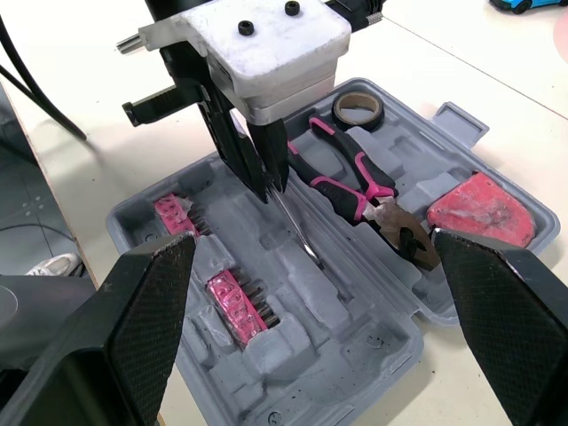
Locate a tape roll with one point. (358, 108)
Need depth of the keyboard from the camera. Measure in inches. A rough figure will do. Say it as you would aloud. Not found.
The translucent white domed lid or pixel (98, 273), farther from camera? Not in the image.
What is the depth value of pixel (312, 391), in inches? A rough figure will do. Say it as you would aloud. Seven inches.
